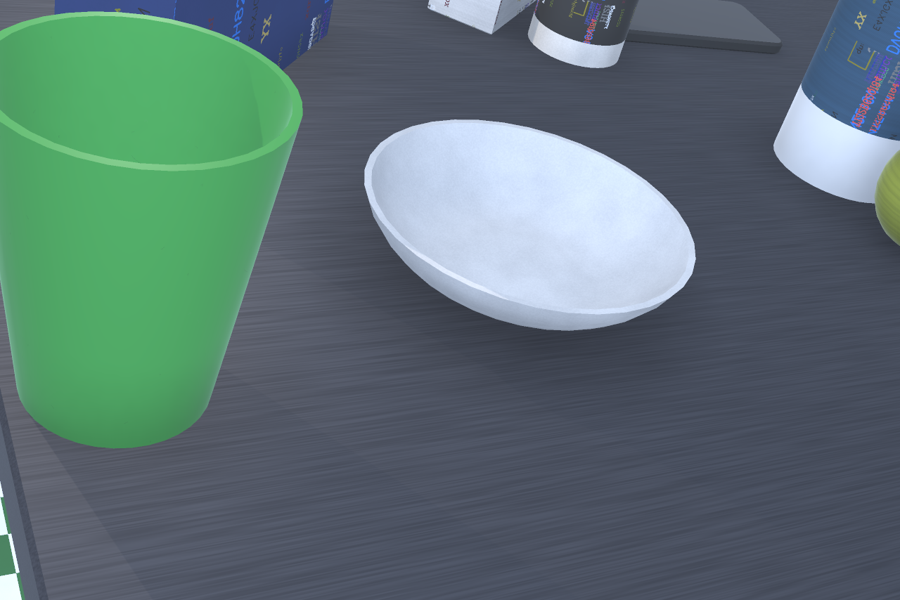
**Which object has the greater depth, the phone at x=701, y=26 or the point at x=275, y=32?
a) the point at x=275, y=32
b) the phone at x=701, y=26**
b)

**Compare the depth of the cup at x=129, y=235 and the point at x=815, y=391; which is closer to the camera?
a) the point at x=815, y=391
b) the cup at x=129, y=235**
b)

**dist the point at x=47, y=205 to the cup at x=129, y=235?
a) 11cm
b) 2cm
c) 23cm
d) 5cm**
b)

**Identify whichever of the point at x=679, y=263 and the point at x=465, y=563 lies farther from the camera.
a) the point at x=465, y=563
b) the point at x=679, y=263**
b)

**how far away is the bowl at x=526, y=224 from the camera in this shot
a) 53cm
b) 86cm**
a)

